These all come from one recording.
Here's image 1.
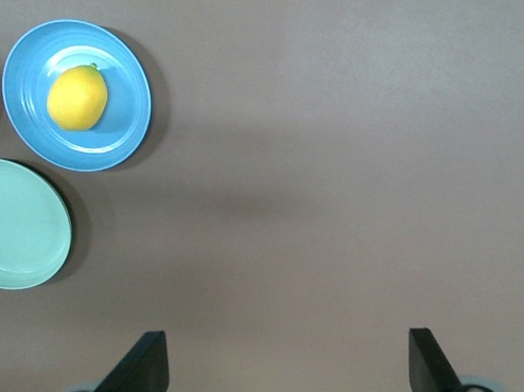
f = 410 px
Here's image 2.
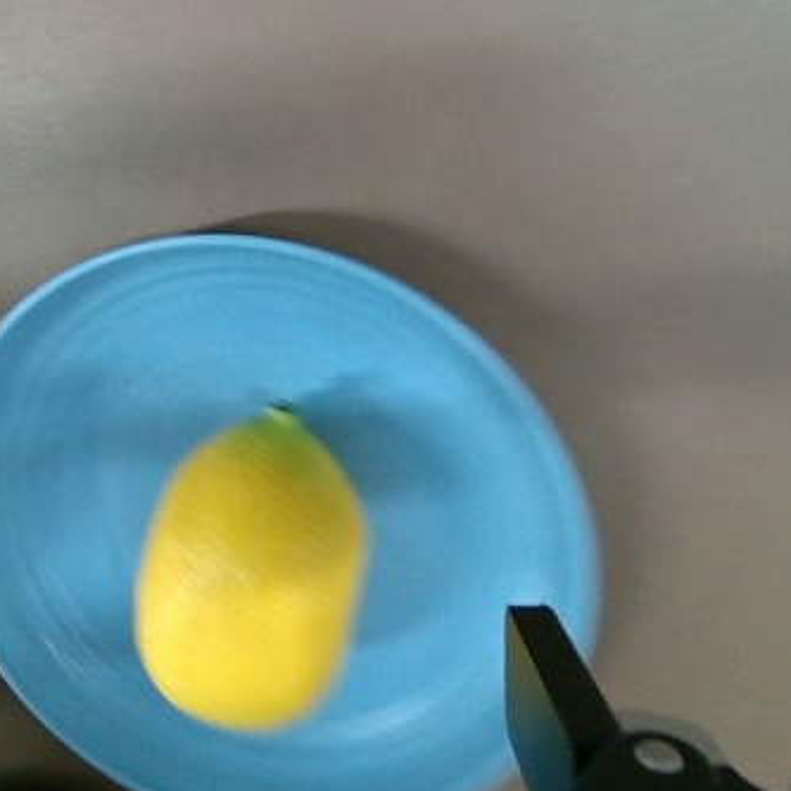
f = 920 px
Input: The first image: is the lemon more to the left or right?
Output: Left.
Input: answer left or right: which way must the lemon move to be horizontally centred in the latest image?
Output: Right.
